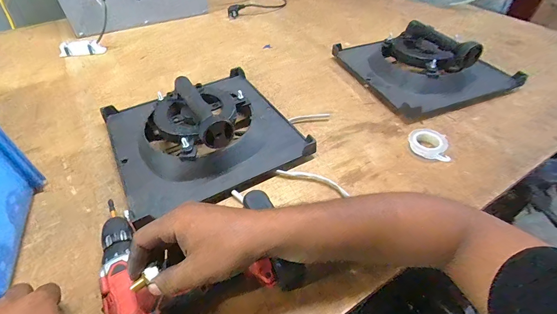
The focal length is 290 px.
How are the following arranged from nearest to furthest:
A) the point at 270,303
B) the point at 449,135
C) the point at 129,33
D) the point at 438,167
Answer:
the point at 270,303 → the point at 438,167 → the point at 449,135 → the point at 129,33

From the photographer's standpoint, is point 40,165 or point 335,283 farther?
point 40,165

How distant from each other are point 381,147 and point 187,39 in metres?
0.665

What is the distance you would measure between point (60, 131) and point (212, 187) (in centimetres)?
36.6

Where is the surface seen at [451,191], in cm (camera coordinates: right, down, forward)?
(26.2, 5.2, 44.7)

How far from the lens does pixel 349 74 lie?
0.688m

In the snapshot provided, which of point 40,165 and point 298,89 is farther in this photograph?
point 298,89

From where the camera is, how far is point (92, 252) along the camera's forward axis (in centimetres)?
39.3

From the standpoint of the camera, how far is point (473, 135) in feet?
1.745

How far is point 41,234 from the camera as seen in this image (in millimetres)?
410

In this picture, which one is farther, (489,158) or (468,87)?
(468,87)

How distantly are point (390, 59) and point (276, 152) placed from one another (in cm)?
39.9

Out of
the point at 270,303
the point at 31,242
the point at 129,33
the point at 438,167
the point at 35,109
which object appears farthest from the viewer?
the point at 129,33

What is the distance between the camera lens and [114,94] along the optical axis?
26.01 inches

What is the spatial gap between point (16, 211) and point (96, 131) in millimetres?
211

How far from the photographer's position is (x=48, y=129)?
1.902 ft

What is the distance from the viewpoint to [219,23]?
3.175ft

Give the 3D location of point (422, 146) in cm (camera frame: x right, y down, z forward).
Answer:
(24.2, -1.8, 49.5)

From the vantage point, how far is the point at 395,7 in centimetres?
100.8

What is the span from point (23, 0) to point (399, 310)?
143.0 cm

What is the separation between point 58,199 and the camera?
45.3 centimetres

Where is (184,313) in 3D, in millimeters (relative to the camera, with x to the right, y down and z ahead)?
(-105, 175, 329)

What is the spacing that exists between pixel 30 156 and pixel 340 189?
54.3 centimetres
